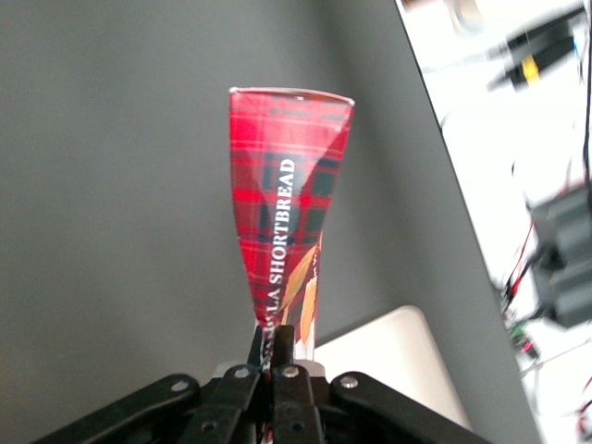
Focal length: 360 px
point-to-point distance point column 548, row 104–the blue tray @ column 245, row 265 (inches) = not found
